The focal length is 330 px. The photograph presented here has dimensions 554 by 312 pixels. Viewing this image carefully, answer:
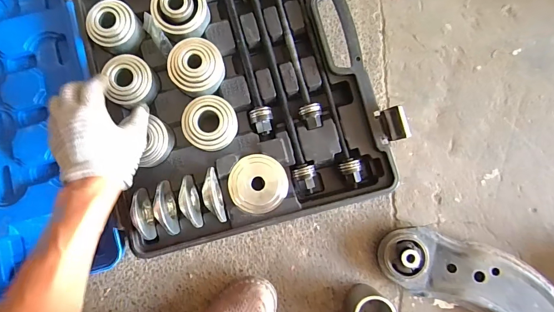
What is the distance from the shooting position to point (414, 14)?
1.794 ft

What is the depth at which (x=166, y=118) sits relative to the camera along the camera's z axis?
1.616 feet

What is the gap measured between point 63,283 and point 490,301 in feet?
1.781

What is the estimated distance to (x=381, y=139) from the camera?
481 mm

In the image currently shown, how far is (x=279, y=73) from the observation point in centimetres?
49.0

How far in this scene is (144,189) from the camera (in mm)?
472

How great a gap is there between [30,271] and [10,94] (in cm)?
32.6

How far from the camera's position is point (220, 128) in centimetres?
45.3

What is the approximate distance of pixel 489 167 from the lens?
0.540m

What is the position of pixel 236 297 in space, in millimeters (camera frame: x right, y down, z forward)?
(-57, 198, 463)

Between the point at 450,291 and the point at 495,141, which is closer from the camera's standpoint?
the point at 450,291

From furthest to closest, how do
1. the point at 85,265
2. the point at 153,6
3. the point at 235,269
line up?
1. the point at 235,269
2. the point at 153,6
3. the point at 85,265

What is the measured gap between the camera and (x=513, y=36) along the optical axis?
55.0cm

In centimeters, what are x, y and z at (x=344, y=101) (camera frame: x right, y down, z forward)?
(10.5, -8.7, 52.1)

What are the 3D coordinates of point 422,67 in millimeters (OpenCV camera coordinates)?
(237, -147, 546)

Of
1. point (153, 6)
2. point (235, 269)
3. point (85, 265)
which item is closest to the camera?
point (85, 265)

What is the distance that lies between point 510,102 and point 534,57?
86 mm

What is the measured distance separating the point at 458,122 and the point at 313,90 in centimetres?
24.6

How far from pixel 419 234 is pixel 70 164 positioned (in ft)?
1.559

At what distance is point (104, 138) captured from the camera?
0.358 metres

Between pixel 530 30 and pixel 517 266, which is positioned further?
pixel 530 30

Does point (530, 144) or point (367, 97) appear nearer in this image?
point (367, 97)

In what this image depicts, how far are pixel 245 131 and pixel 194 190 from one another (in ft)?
0.384
